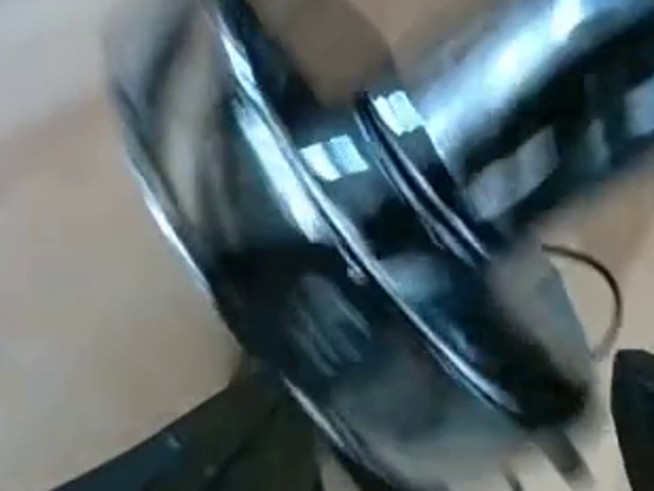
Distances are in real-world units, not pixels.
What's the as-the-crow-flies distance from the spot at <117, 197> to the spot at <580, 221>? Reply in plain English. Close to 24.1 cm.
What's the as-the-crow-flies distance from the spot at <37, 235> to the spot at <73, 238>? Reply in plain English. Close to 1.1 cm.
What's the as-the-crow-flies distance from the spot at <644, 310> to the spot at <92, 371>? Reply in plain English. Close to 28.6 cm.
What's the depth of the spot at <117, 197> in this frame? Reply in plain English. Estimated at 24.5 cm.
